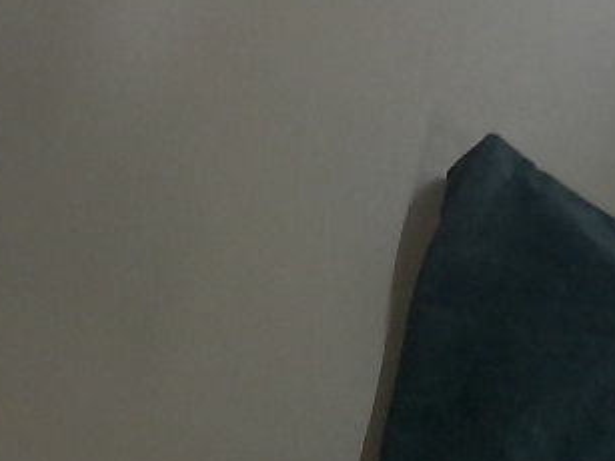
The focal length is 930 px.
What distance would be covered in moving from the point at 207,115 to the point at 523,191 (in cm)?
12.7

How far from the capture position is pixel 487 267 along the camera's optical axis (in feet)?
1.140

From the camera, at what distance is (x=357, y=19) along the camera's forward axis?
386 mm

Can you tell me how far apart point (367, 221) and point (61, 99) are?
117 mm

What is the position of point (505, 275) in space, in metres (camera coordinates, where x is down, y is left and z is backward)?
(0.017, -0.075, -0.349)

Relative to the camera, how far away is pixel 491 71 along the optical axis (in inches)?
15.80

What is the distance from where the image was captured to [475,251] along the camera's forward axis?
0.348 m

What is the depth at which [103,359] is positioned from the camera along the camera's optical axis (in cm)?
29.8

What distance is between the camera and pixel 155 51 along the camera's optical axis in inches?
13.64

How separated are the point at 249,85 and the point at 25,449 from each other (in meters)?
0.153

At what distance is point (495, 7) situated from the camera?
417 millimetres

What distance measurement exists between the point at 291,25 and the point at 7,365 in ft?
0.560

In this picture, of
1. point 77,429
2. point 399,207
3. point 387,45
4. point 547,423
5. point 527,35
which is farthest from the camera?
point 527,35

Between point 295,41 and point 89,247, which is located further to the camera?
point 295,41

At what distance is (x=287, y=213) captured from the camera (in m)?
0.340

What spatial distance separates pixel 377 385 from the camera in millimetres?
325

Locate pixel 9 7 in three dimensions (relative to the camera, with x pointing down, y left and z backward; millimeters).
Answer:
(-78, 103, -334)

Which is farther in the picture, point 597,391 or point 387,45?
point 387,45

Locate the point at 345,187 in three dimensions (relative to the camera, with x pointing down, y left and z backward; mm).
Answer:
(-16, -14, -353)

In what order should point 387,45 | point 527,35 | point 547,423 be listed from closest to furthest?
point 547,423 < point 387,45 < point 527,35

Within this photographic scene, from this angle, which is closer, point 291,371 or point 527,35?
point 291,371

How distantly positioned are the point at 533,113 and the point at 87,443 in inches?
9.09

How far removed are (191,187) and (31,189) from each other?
5.3cm
